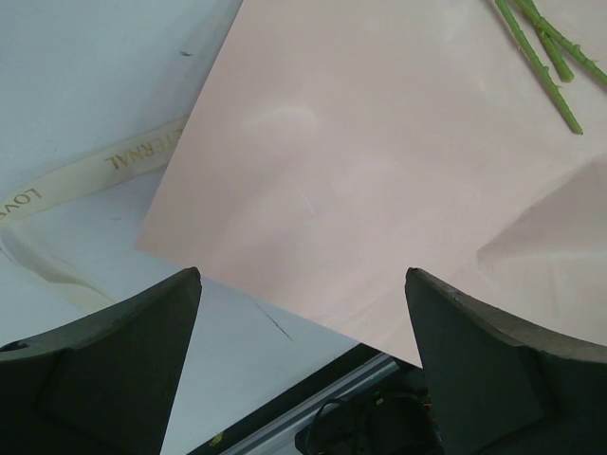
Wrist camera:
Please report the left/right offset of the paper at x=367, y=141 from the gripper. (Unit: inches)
Right by 1.8 inches.
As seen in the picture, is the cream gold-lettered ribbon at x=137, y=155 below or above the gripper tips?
Above.
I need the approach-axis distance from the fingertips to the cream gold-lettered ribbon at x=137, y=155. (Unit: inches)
4.6 inches.
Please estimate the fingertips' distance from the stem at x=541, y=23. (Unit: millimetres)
234 millimetres.
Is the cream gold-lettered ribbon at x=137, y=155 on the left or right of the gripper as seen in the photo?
Left.
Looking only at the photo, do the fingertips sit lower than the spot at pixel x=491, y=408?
No.
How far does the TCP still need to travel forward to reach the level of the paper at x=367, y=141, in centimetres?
13.1 centimetres.
